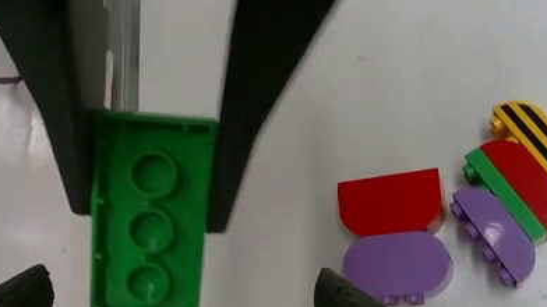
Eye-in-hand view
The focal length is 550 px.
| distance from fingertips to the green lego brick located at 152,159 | 3.4 cm |
